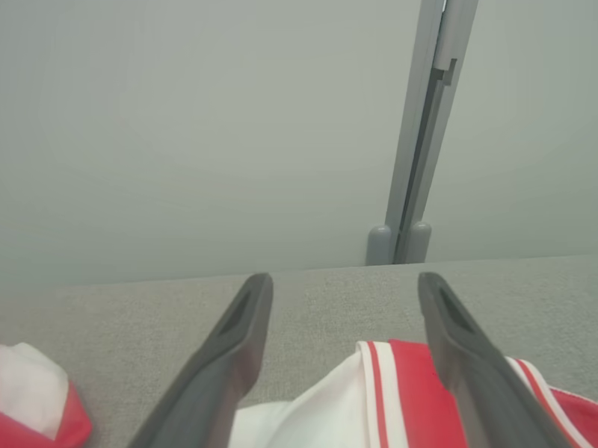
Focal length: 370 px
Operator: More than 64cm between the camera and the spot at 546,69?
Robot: No
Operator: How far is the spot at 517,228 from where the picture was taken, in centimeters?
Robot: 62.3cm
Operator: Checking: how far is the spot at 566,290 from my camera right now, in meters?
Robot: 0.296m
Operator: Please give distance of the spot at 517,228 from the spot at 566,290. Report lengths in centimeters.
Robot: 36.7cm
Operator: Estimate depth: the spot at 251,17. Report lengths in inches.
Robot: 16.7in
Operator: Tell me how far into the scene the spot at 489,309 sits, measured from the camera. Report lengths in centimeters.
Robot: 27.6cm
